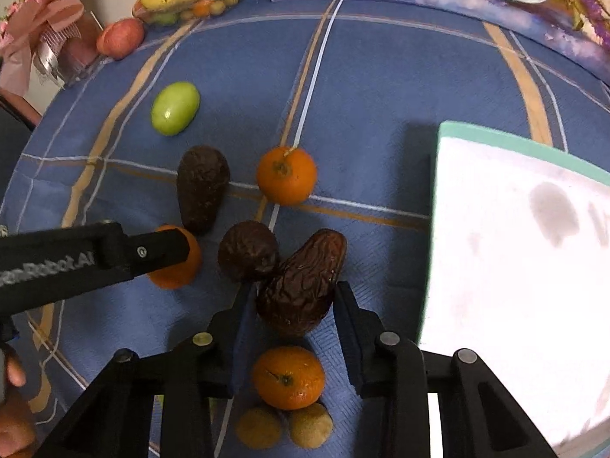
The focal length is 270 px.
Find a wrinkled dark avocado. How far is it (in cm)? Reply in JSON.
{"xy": [302, 285], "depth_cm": 11.2}
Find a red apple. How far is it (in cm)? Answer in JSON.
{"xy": [119, 38], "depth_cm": 28.9}
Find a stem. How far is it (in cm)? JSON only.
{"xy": [289, 152], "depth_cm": 14.6}
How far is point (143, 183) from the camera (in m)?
0.200
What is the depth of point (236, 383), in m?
0.066
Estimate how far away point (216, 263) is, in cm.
16.3
